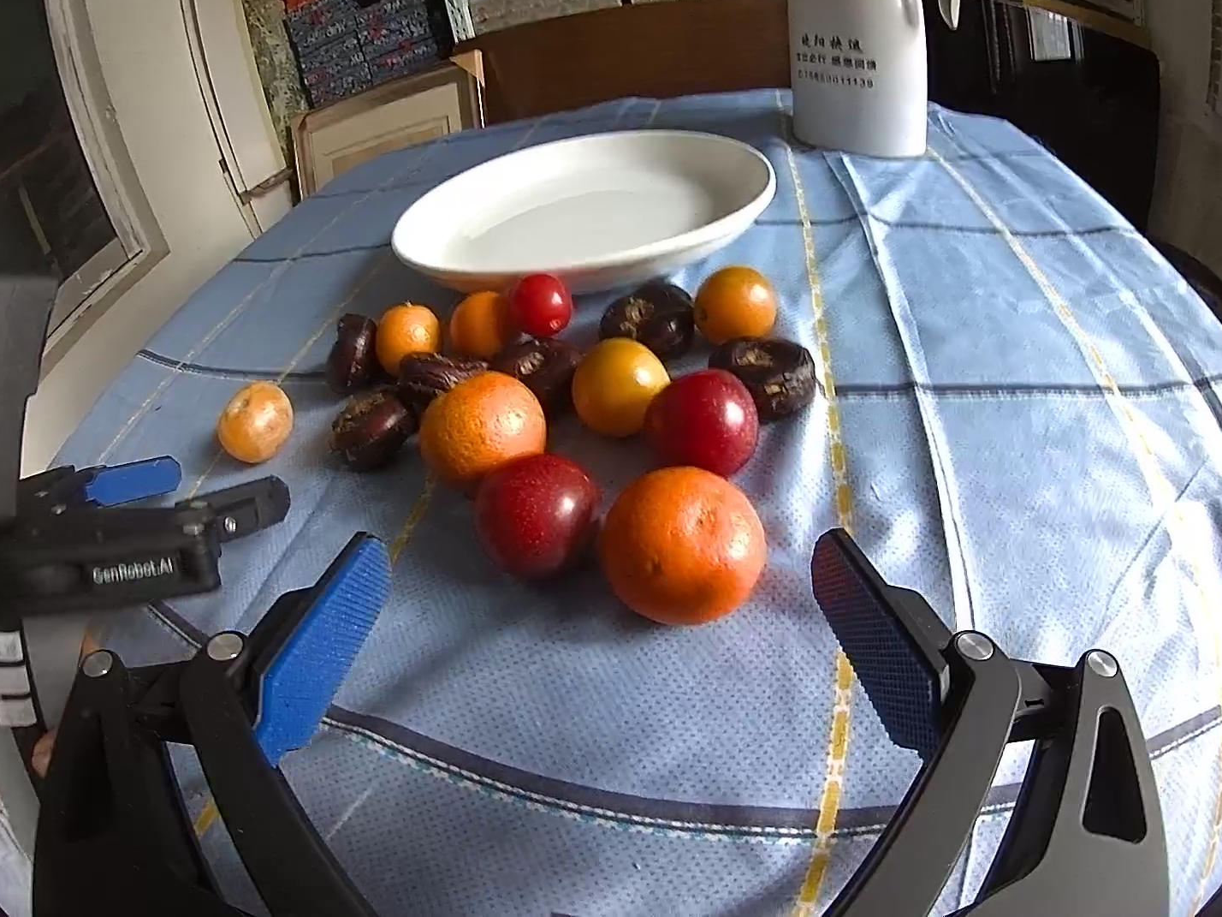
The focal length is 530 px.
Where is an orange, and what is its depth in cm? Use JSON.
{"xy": [682, 539], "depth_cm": 12.9}
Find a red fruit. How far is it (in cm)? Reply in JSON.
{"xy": [701, 419], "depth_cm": 16.4}
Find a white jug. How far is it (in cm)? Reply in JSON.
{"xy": [857, 38], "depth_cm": 33.9}
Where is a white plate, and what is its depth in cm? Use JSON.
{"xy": [601, 211], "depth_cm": 36.7}
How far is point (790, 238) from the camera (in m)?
0.309
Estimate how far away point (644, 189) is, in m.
0.386
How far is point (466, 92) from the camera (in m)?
1.148
